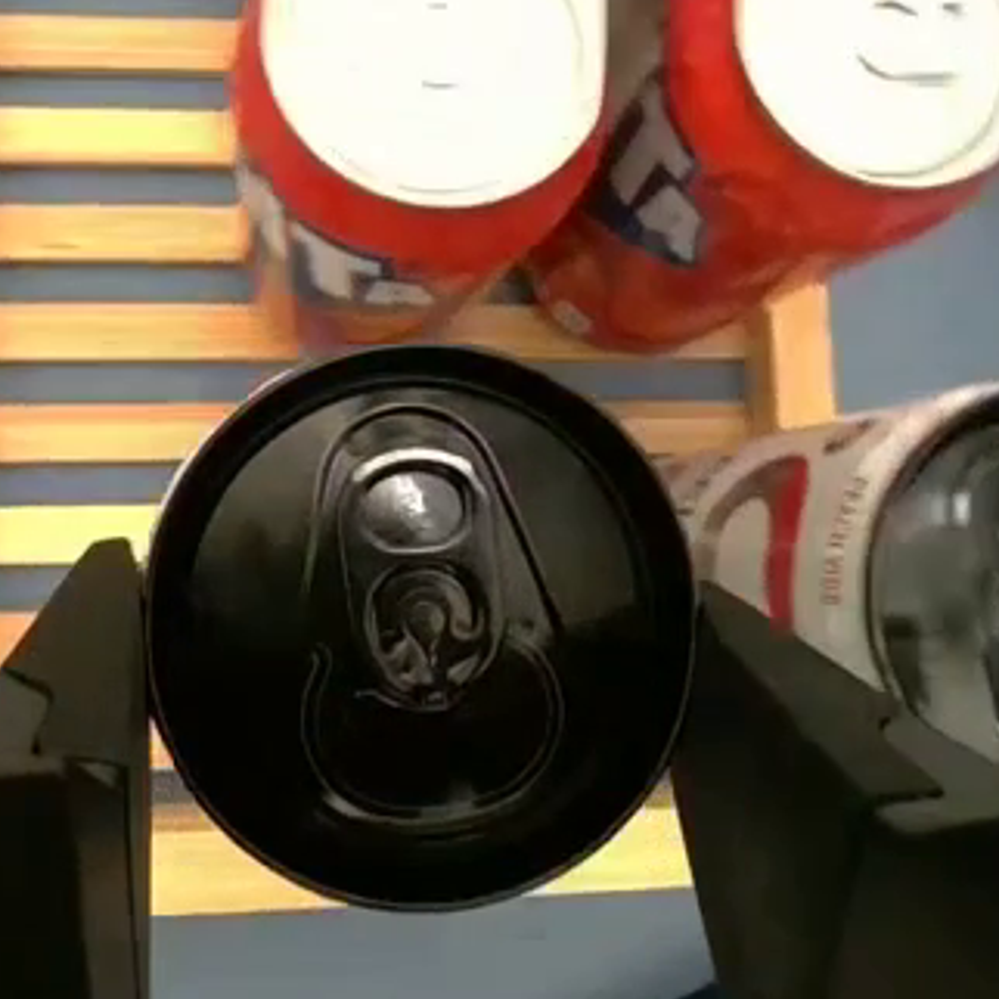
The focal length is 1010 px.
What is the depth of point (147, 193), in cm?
28.5
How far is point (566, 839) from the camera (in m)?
0.10
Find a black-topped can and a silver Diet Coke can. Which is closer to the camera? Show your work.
Black-topped can: pixel (420, 575), depth ≈ 10.3 cm
Silver Diet Coke can: pixel (991, 535), depth ≈ 13.1 cm
Comparison: 10.3 < 13.1
Answer: black-topped can
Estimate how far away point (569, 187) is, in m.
0.17
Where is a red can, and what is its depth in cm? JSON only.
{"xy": [839, 97], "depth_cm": 16.4}
